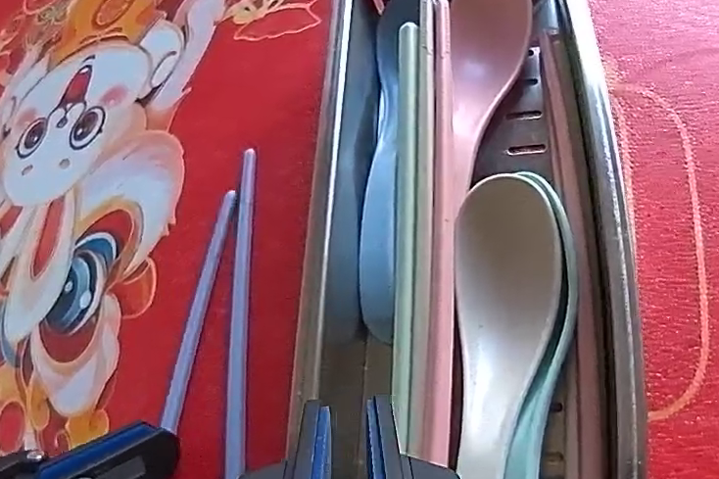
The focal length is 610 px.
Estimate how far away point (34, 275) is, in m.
0.293
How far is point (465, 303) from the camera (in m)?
0.187
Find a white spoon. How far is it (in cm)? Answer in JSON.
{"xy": [503, 295], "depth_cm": 18.1}
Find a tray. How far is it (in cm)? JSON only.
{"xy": [623, 255], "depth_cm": 15.1}
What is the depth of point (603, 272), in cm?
16.6
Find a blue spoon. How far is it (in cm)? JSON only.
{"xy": [381, 215], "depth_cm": 20.5}
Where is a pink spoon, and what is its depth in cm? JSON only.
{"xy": [485, 59], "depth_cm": 22.1}
